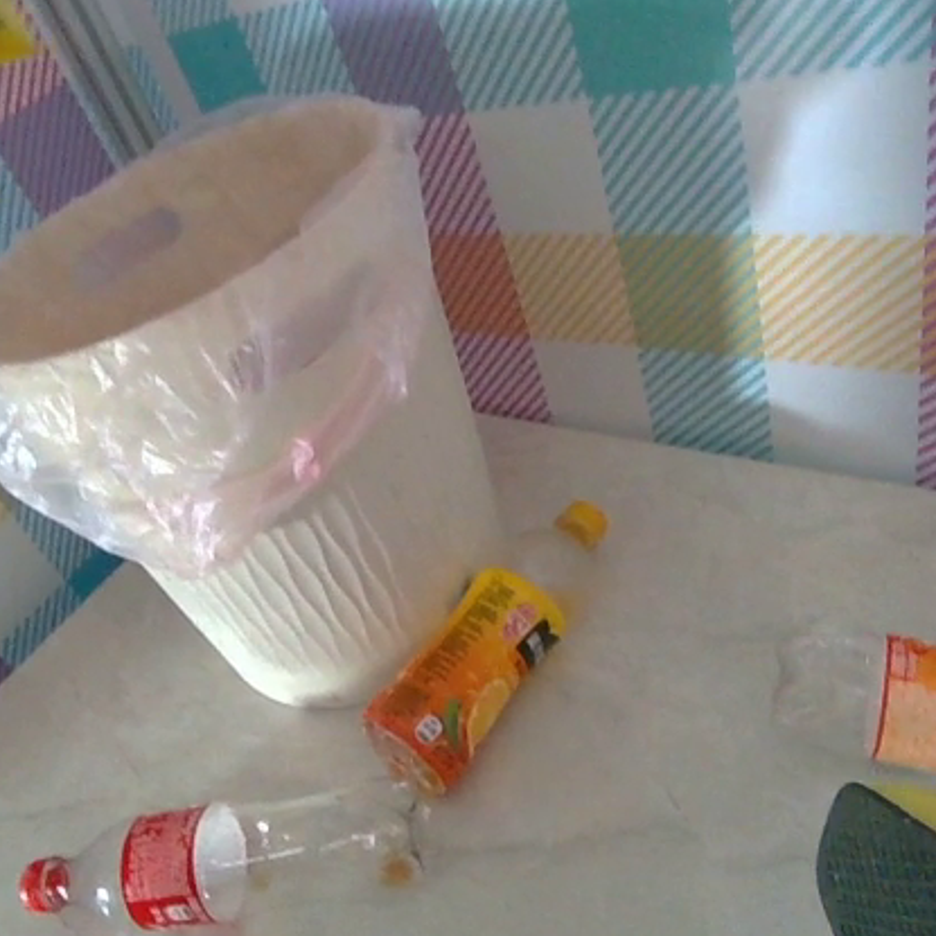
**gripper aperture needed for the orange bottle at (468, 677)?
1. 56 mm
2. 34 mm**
1

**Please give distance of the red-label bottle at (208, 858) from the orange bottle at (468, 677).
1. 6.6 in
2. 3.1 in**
1

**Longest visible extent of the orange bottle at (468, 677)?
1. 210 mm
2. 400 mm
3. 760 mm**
1

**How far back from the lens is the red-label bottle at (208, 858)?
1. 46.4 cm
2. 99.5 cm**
1

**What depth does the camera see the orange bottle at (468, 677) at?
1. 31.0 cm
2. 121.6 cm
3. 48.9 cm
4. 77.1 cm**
3

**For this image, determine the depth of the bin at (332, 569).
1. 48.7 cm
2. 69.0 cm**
1

